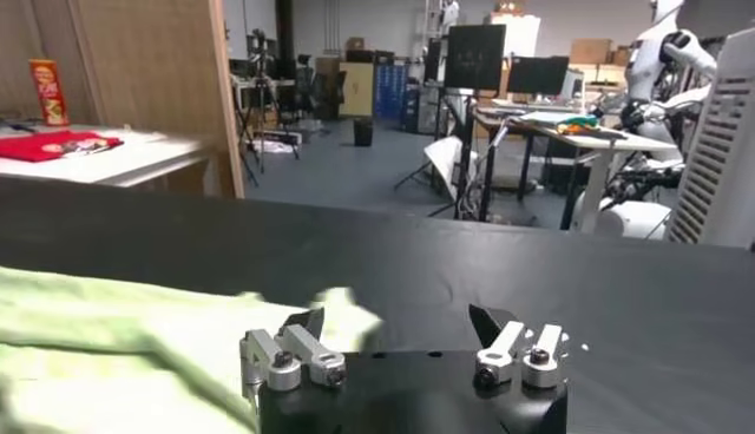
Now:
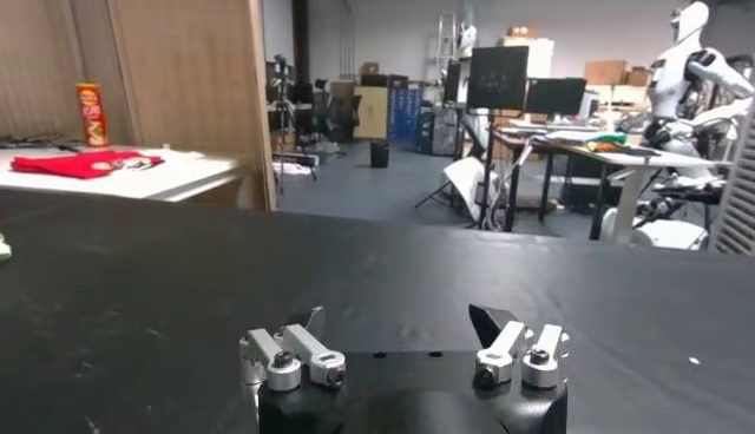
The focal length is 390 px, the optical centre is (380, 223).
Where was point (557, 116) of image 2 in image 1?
[539, 95]
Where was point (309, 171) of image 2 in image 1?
[291, 150]
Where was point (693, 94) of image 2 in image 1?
[668, 76]
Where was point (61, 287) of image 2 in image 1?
out of view
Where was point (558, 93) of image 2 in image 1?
[540, 73]
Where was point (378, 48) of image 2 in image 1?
[365, 22]
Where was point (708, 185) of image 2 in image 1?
[668, 169]
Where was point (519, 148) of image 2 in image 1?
[495, 128]
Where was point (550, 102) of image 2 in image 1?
[531, 81]
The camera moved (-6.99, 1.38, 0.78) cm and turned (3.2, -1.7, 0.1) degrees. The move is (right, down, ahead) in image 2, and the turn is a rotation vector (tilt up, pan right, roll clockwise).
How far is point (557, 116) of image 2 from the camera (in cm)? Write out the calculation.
Match in image 1: (539, 95)
Lens distortion: small
Corrected for the turn = (539, 95) rotated by (-3.2, 1.7, -0.1) degrees = (550, 117)
Disparity in x = 550 - 557 = -7 px, too small to triangulate
Depth: about 367.5 cm
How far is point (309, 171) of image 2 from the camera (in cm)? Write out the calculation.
Match in image 1: (291, 150)
Lens distortion: small
Corrected for the turn = (291, 150) rotated by (-3.2, 1.7, -0.1) degrees = (304, 173)
Disparity in x = 304 - 309 = -5 px, too small to triangulate
Depth: about 476.8 cm
